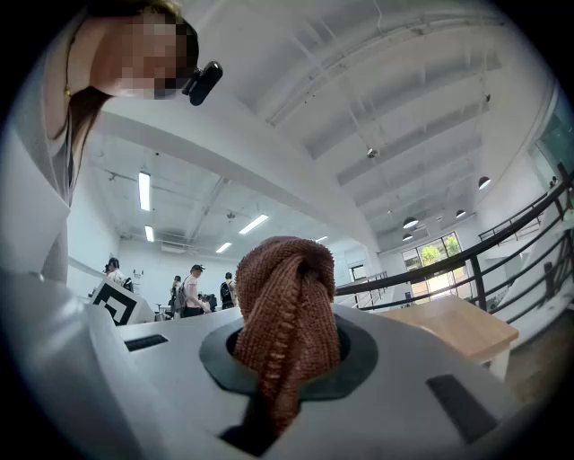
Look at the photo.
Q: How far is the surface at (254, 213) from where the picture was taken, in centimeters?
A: I'd estimate 476.4 cm.
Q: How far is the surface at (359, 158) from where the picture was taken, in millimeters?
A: That's 3069 mm.
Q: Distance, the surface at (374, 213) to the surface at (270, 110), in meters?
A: Best guess: 5.676 m.
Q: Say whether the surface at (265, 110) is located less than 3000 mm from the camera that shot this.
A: yep
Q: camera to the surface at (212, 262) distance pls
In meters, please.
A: That's 6.341 m.
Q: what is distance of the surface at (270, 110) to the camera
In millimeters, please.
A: 1712 mm, roughly.
